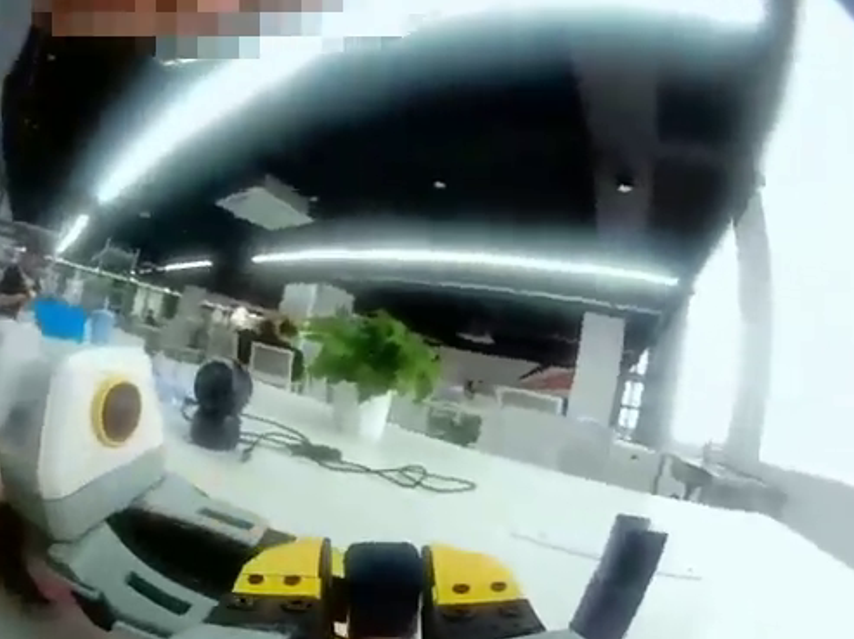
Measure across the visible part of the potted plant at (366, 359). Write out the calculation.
Real size ~ 24.3 cm
Edges: (330, 390), (406, 327)
Size in pixels = sqrt((406 - 330)**2 + (390 - 327)**2) = 99 px
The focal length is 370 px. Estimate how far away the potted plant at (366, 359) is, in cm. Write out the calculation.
Distance from the camera = focal length * real size / size in pixels = 370 * 24.3 / 99 = 90.8 cm
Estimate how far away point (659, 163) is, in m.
1.732
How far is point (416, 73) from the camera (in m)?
1.718
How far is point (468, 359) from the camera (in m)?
4.992
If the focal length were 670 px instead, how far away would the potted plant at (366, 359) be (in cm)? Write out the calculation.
Distance from the camera = focal length * real size / size in pixels = 670 * 24.3 / 99 = 164.5 cm
